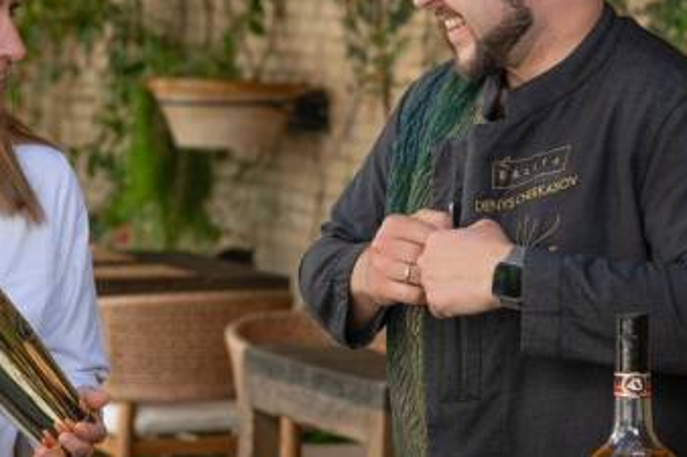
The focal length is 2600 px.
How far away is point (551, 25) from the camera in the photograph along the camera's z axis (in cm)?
325

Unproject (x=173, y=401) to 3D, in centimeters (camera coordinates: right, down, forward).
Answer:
(-43, 43, 651)

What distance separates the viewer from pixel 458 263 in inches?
122

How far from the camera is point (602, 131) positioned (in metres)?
3.20

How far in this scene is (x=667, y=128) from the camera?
317 cm

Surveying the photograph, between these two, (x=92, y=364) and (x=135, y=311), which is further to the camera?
(x=135, y=311)

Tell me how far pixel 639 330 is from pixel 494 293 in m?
0.43

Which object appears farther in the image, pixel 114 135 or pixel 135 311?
pixel 114 135

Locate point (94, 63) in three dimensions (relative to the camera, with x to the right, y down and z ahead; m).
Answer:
(-1.12, -0.74, 11.64)

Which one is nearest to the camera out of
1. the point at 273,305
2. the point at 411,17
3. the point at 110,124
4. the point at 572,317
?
the point at 572,317

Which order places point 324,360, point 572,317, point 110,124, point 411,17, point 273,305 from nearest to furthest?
point 572,317 < point 324,360 < point 273,305 < point 411,17 < point 110,124

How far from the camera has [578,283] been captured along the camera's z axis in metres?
3.05

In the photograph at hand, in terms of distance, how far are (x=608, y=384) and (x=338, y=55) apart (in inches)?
254

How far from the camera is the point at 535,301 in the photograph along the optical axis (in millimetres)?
3056

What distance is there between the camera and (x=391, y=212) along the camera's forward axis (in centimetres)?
349

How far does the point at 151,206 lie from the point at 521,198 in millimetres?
7436

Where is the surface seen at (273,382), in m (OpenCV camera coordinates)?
(-0.15, 0.33, 5.51)

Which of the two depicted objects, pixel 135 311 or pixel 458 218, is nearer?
pixel 458 218

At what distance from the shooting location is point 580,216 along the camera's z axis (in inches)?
126

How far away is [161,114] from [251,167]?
0.42 m

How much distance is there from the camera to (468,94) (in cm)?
336

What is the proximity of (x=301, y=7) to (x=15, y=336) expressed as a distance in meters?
6.95

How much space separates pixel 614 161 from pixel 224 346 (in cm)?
342
